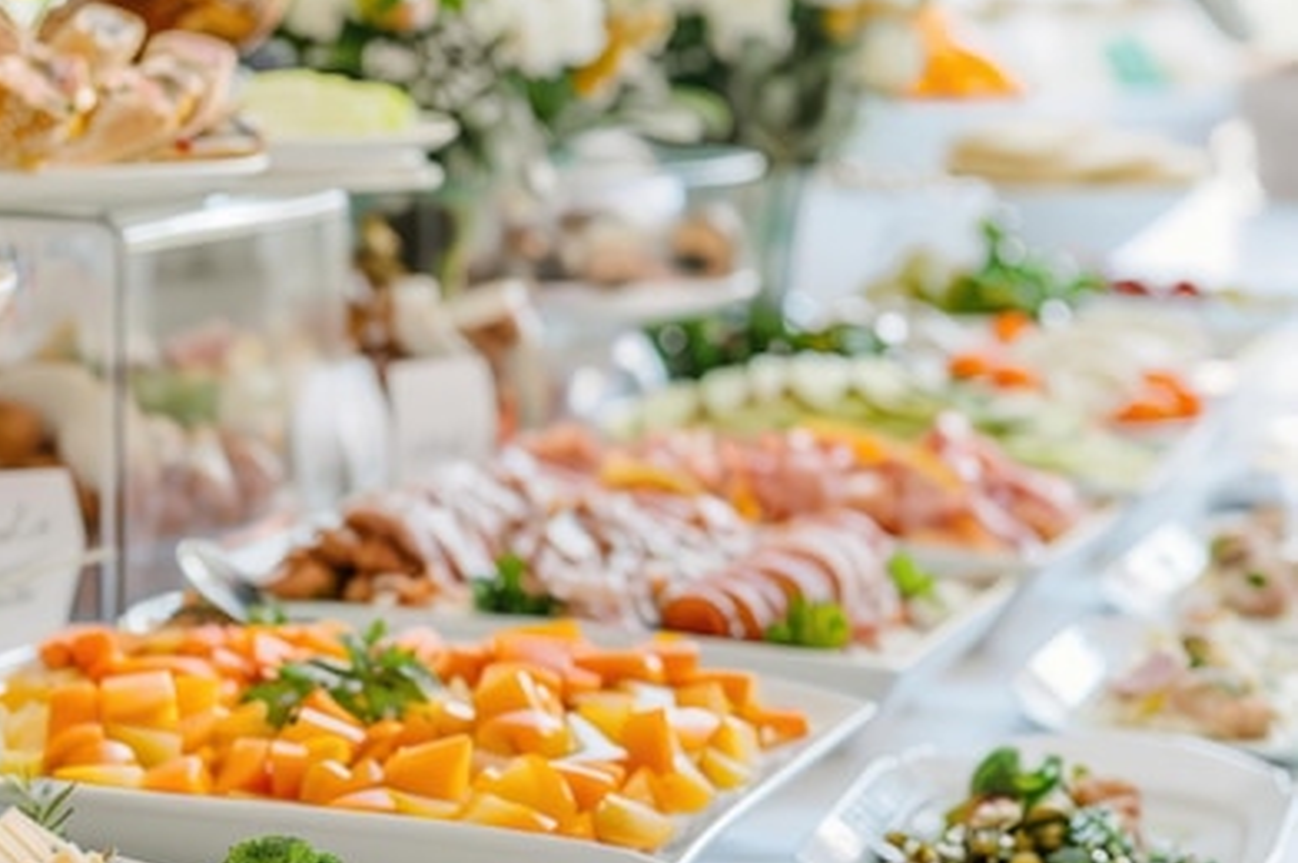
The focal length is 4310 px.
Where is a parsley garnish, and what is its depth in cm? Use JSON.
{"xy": [350, 682], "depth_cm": 179.3}
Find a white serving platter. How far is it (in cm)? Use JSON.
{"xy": [426, 851], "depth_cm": 163.2}
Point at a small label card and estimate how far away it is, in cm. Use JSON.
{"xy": [1, 549], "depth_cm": 203.7}
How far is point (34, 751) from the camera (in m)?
1.75
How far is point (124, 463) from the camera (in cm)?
206.3
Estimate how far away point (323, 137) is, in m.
2.21
